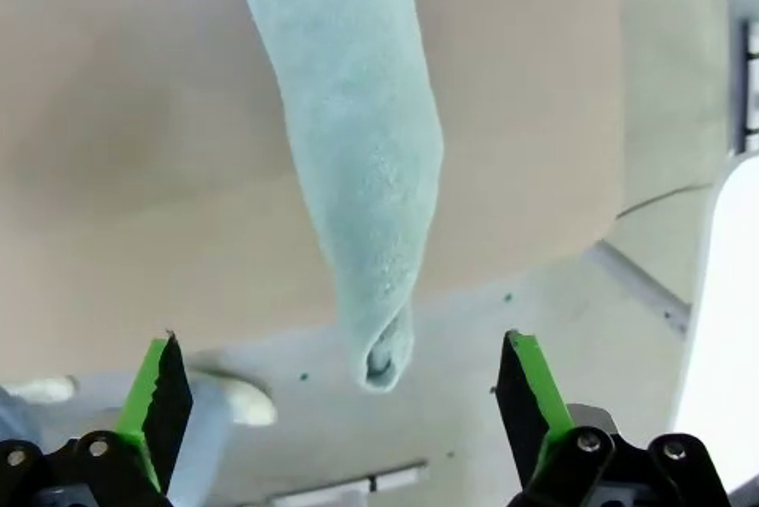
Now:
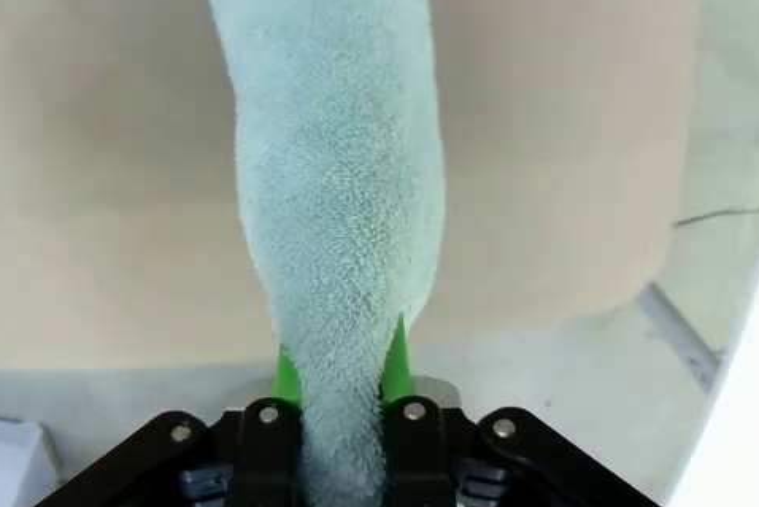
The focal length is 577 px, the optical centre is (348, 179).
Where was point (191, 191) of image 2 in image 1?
[226, 183]
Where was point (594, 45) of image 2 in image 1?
[537, 32]
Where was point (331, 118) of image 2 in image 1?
[370, 82]
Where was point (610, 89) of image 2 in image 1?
[554, 66]
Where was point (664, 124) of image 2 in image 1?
[602, 90]
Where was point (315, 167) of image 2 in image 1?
[366, 114]
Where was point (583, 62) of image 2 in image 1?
[530, 47]
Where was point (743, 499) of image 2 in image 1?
[735, 435]
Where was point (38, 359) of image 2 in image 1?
[89, 360]
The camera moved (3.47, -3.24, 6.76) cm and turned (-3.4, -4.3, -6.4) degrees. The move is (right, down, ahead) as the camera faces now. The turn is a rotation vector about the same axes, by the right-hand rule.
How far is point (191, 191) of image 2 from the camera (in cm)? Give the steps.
In image 1: (226, 183)
Lens distortion: small
With the camera's turn undone = (226, 183) rotated by (3.4, 4.3, 6.4) degrees = (273, 138)
Parallax in x = 273 − 191 = 82 px
Pixels from centre = 273 − 348 = -75 px
Depth = (focal length × move right − pixels from centre × move ahead) / parallax = (577 × 3.47 − (-75) × 6.76) / 82 = (2002.19 − (-507)) / 82 = 2509.19 / 82 = 30.6 cm
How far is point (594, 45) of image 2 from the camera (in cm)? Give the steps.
In image 1: (537, 32)
Lens distortion: too large to triangulate
Estimated depth ≈ 28.1 cm
